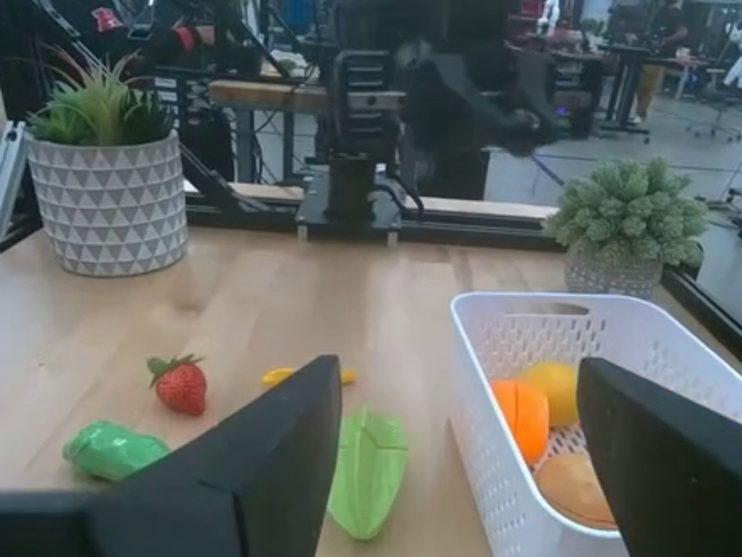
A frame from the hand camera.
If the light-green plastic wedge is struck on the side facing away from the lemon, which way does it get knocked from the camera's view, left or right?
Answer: Right.
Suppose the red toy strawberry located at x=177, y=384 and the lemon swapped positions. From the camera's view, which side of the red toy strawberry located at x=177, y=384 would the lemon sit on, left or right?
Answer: Left.
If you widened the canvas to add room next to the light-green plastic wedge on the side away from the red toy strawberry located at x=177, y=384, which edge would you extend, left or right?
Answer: Right.
